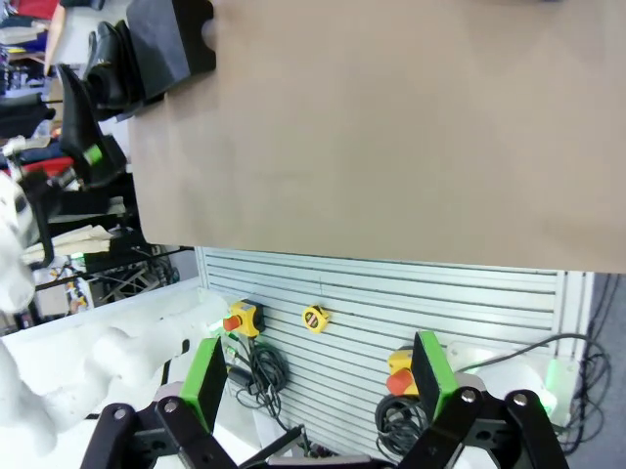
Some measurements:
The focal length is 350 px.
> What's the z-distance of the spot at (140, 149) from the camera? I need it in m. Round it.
0.93 meters
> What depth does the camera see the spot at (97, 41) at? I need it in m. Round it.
0.69 meters
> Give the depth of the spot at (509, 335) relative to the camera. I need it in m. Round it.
0.51 meters
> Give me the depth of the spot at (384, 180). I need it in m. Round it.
0.46 meters
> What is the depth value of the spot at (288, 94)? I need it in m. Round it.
0.53 meters
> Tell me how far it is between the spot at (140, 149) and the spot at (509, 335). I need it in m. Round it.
1.02 meters
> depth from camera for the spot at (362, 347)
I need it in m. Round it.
0.73 meters
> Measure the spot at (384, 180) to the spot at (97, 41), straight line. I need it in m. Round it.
0.81 meters
